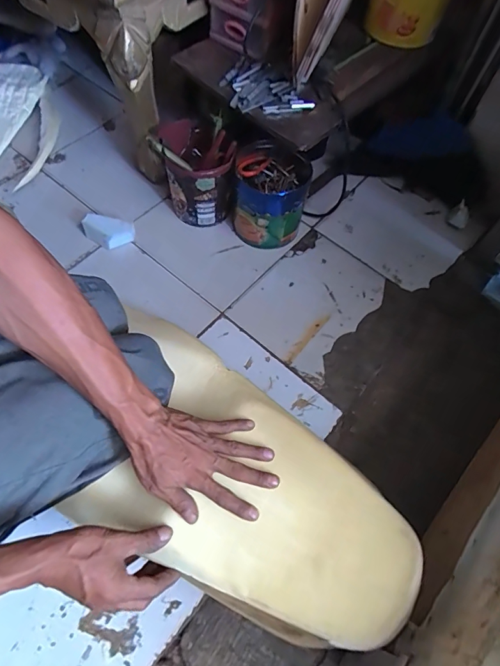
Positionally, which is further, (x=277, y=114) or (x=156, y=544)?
(x=277, y=114)

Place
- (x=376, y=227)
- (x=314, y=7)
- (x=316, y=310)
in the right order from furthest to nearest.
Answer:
(x=376, y=227) > (x=316, y=310) > (x=314, y=7)

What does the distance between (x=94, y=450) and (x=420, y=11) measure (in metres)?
0.955

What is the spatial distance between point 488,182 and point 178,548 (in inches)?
36.03

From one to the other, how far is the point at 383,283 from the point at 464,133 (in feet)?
1.189

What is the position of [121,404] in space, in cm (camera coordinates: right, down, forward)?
(-13.7, 7.6, 41.9)

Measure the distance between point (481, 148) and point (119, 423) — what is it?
2.960ft

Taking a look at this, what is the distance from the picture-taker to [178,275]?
2.642ft

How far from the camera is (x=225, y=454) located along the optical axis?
1.595ft

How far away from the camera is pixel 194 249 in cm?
84.5

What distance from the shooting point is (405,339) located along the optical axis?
779 millimetres

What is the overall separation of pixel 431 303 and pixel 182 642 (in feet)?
2.405

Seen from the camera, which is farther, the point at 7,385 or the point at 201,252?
the point at 201,252

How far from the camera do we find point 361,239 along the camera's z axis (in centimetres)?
87.0

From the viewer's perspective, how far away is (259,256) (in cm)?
83.0

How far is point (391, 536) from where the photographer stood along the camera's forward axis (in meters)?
0.449

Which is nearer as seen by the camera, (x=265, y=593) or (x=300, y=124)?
(x=265, y=593)

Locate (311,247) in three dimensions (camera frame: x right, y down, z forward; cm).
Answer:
(13.4, -18.7, 85.6)

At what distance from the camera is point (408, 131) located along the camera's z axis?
2.871 ft

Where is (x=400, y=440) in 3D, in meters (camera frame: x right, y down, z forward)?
(0.255, 0.181, 0.667)

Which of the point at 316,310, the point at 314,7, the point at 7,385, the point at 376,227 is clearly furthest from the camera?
the point at 376,227

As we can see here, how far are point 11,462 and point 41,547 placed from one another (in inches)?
3.49

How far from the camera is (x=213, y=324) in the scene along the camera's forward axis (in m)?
0.762
